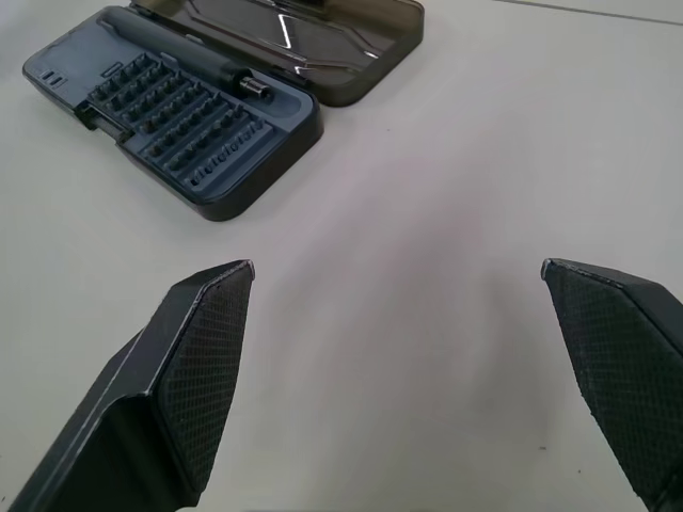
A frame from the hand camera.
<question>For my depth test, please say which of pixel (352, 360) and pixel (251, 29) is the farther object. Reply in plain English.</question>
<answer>Pixel (251, 29) is farther.</answer>
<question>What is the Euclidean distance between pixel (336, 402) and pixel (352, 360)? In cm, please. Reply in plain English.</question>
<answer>Best guess: 1.4 cm.</answer>
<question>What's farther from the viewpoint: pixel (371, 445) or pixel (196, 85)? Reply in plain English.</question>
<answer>Pixel (196, 85) lies farther out.</answer>
